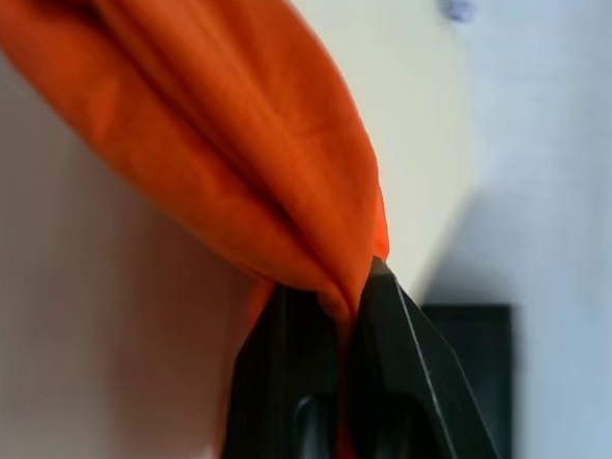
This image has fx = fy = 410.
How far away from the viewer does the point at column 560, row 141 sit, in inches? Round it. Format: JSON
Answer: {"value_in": 31}
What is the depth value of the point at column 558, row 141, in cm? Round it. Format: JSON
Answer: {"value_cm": 78}
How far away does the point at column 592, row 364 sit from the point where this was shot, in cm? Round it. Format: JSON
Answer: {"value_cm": 81}
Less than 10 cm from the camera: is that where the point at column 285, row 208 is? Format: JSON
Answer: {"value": true}
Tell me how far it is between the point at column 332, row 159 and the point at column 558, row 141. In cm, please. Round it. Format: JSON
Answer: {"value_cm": 88}
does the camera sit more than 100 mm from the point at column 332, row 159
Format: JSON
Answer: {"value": false}
